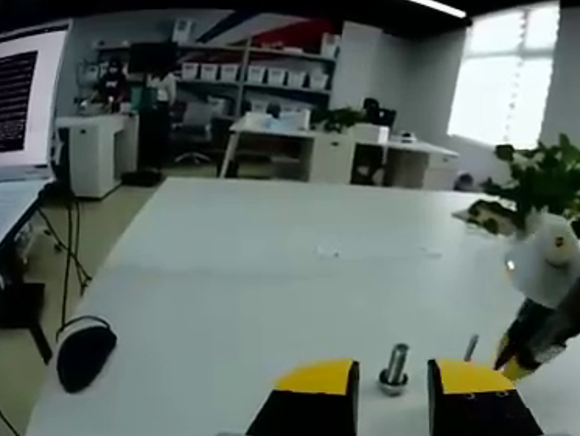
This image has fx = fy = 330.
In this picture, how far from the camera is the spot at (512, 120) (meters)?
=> 2.88
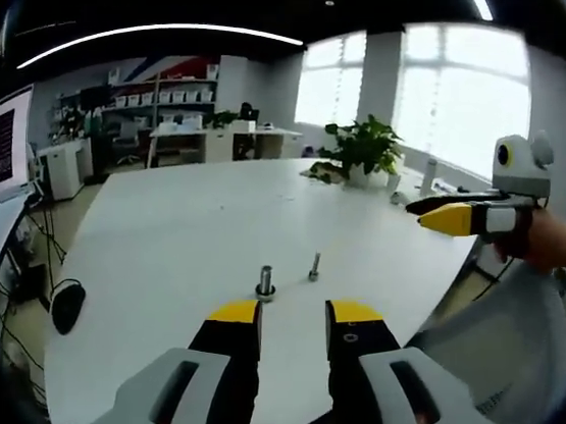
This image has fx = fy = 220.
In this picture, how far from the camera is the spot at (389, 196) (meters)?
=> 0.97
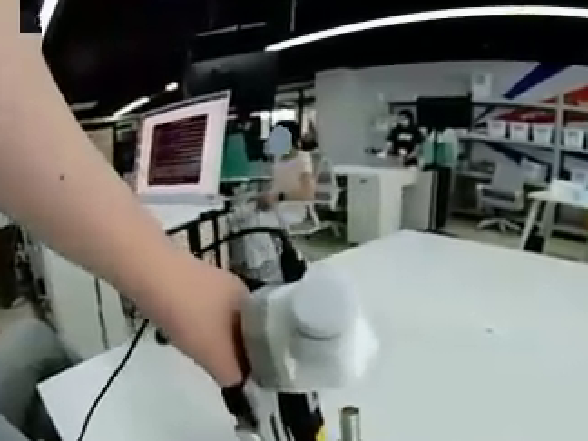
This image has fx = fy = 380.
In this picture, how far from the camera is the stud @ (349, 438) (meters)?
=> 0.31
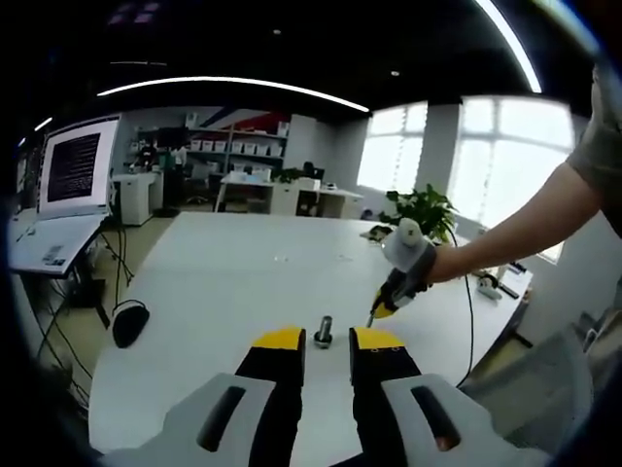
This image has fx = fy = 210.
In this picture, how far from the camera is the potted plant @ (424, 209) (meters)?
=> 0.97
